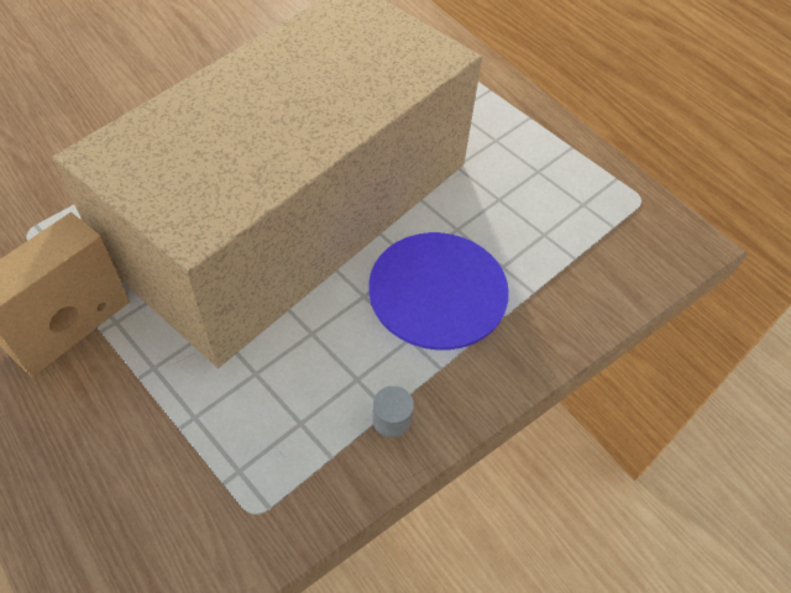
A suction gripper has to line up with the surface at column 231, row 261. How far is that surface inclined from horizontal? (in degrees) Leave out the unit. 90
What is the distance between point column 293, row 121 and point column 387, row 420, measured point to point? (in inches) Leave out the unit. 7.3
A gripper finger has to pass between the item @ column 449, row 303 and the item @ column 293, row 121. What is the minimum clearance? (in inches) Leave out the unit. 0.5
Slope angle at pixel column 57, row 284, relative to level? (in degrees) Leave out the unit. 90
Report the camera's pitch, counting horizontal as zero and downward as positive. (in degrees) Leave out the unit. 55
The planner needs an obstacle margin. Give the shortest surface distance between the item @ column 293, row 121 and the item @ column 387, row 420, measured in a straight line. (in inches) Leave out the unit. 3.5
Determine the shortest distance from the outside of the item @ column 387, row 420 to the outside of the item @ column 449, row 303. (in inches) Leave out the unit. 1.7
